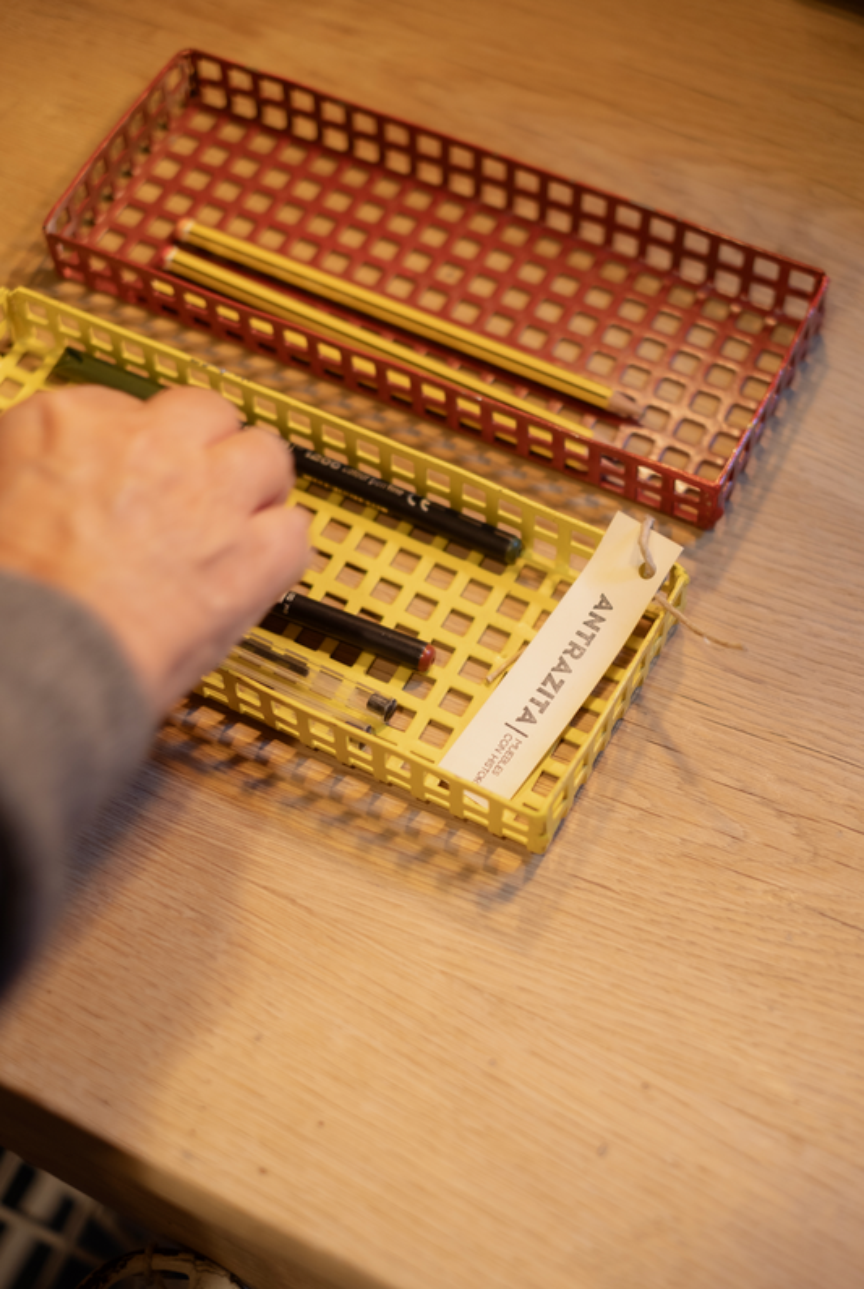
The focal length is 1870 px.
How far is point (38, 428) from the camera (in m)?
0.497
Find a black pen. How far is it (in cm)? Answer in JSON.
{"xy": [329, 472], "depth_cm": 59.5}
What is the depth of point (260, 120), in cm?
68.8
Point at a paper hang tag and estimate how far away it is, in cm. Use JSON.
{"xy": [561, 663], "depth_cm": 56.3}
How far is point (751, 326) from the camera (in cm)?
63.1
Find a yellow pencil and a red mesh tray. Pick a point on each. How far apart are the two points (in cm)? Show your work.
Yellow pencil: pixel (406, 316), depth ≈ 62.8 cm
Red mesh tray: pixel (461, 271), depth ≈ 65.2 cm
Offset in the image plane ≈ 2.8 cm
Depth offset = 65.2 - 62.8 = 2.4 cm
Distance = sqrt(offset in the image plane^2 + depth offset^2) = sqrt(2.8^2 + 2.4^2) = 3.7 cm
